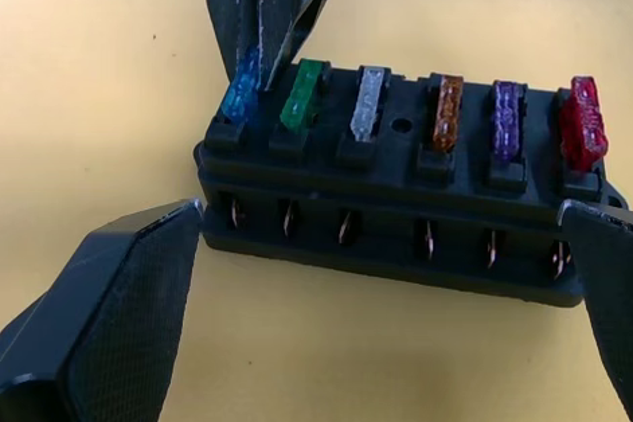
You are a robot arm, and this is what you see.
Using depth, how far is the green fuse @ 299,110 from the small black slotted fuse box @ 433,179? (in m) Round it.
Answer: It's about 0.03m.
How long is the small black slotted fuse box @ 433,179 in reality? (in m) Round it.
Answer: Probably 0.09m.
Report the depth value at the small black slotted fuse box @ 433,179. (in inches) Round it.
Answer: Its depth is about 5in.
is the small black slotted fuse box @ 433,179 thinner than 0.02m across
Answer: no
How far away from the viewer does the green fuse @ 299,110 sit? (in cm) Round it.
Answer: That's 12cm.
